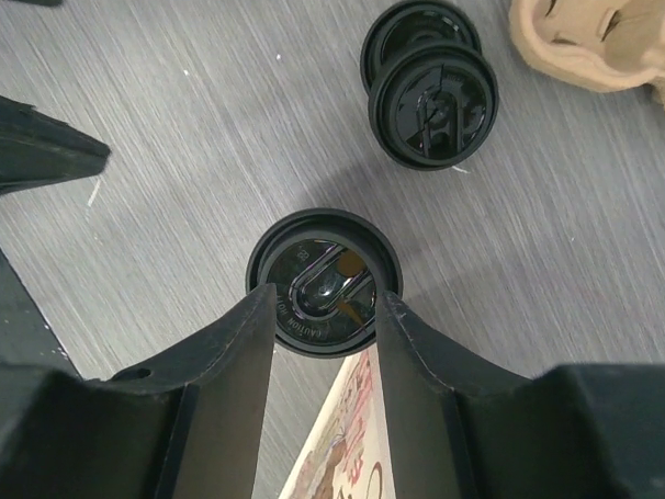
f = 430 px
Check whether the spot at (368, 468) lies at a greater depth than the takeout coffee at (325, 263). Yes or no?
No.
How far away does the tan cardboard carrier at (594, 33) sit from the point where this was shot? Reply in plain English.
Looks like 298 millimeters.
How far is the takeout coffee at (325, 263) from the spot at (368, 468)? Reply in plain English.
The distance is about 103 millimeters.
